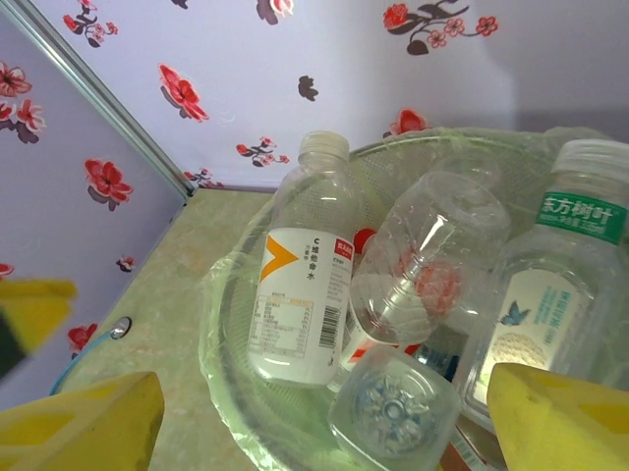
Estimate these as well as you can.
Question: In a 1x2 grid whose cells are indexed by decreasing x, which cell contains the wide white cap at <601, 157>, column 0 or column 1?
Answer: column 0

Question: If you cut the photo vertically between the white-capped bottle at <298, 323> and the wide white cap at <601, 157>, would the wide white cap at <601, 157> be on the right-hand piece?
Answer: yes

